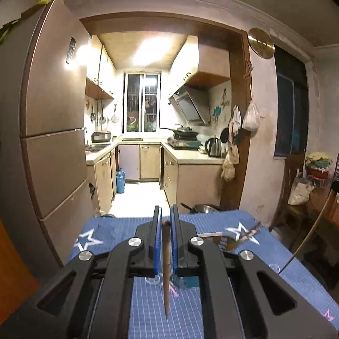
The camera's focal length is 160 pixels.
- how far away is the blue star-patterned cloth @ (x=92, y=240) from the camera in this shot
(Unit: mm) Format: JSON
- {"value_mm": 501}
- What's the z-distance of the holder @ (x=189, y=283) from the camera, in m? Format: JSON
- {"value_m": 0.330}
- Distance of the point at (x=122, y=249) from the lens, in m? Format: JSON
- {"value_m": 0.068}
